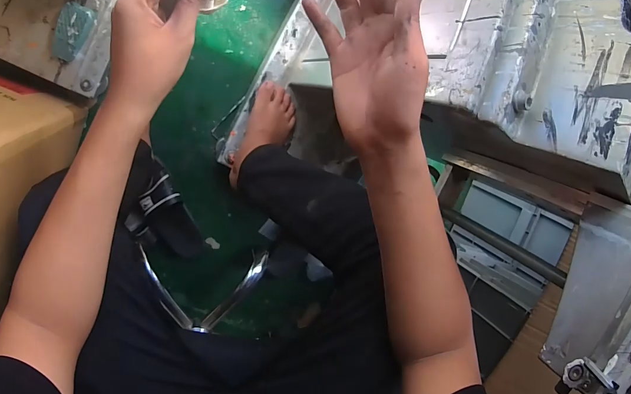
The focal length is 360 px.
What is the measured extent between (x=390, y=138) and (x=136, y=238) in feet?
2.461

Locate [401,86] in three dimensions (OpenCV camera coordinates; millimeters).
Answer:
(60, -73, 232)

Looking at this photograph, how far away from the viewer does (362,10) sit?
269 mm

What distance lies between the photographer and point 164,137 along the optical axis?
798 mm

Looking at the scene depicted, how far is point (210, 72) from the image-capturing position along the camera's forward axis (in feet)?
2.596

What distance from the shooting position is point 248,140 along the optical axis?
715mm

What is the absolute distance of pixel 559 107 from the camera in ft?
0.816

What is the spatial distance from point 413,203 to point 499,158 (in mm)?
183

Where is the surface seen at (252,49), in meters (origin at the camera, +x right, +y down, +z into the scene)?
(-0.147, -0.356, 0.815)

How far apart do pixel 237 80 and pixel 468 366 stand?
0.769 m

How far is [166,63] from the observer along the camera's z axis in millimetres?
244

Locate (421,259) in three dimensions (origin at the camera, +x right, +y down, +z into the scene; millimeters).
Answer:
(93, 55, 304)

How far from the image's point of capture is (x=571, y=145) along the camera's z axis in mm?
230

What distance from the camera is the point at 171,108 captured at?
78.9 cm

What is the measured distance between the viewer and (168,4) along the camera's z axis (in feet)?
0.812
